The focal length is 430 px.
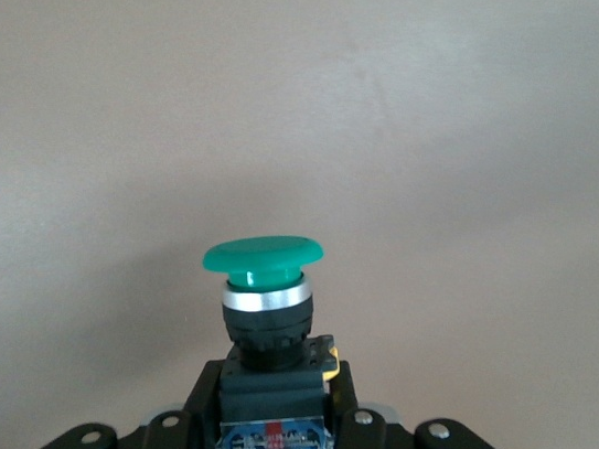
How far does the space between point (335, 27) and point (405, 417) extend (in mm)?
327

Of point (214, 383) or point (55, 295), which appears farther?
point (55, 295)

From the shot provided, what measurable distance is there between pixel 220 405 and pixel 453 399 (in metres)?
0.30

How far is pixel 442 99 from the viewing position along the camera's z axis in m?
0.33

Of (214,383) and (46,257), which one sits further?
(46,257)

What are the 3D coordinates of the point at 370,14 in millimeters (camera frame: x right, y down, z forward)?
(52, -153, 310)

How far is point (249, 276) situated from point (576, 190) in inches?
12.82

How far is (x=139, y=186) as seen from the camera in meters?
0.32

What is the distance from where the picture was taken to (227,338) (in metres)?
0.34

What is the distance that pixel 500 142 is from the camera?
1.103ft

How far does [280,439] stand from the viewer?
135 mm

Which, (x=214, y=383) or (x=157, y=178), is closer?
(x=214, y=383)

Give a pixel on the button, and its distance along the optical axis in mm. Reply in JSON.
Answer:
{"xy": [267, 325], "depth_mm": 138}

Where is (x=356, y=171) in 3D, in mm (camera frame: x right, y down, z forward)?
(44, -41, 330)

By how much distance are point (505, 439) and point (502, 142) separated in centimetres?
27.0

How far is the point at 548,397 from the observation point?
382 mm

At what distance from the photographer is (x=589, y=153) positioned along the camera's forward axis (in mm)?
344

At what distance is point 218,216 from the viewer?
0.33m
